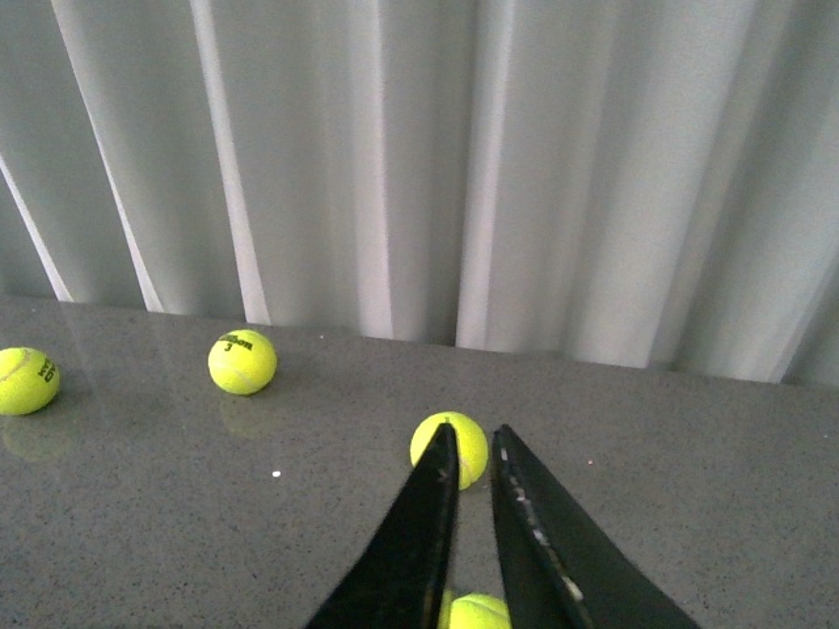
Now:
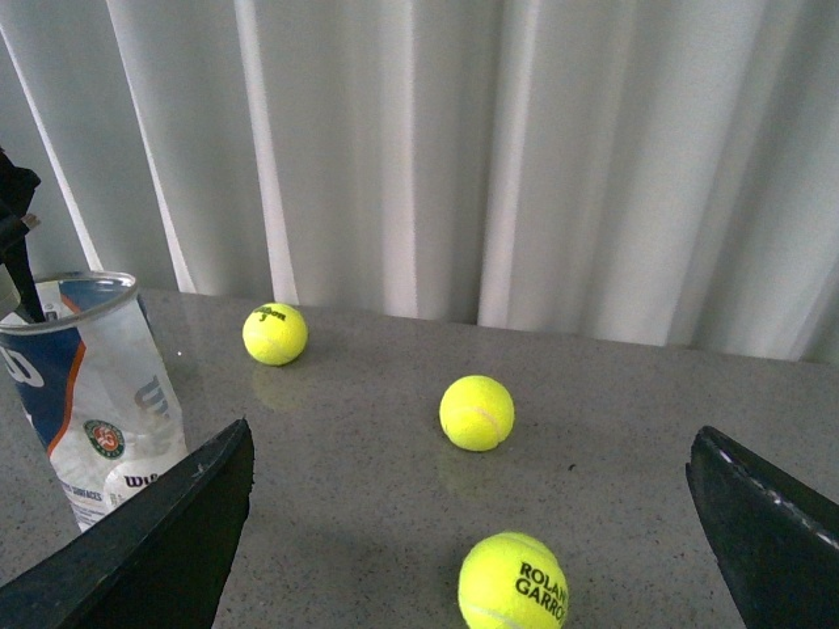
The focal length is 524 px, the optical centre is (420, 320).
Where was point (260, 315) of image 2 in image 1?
[225, 344]
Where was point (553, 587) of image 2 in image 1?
out of view
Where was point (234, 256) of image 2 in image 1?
[202, 272]
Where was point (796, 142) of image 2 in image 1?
[781, 164]
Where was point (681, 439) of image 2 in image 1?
[659, 473]
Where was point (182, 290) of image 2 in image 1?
[149, 308]
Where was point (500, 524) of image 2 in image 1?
[471, 574]
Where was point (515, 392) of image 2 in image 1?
[491, 423]
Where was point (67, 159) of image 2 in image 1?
[20, 174]
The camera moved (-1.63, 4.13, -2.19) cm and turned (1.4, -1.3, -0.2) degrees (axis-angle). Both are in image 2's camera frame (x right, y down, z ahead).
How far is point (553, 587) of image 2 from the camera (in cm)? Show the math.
Match in image 1: out of view, so can't triangulate
Depth by eye ≈ 29.8 cm
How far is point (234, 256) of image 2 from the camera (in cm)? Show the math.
Match in image 1: (202, 272)
Lens distortion: small
With the camera's turn undone = (202, 272) rotated by (-1.4, 1.3, 0.2) degrees = (216, 285)
Disparity in y = 285 − 256 = 29 px
Pixels from centre = 285 − 320 = -35 px
Depth = (focal length × move down − pixels from centre × move ahead) ÷ disparity = (524 × 4.13 − (-35) × (-2.19)) ÷ 29 = (2164.12 − 76.65) ÷ 29 = 2087.47 ÷ 29 = 72.0 cm
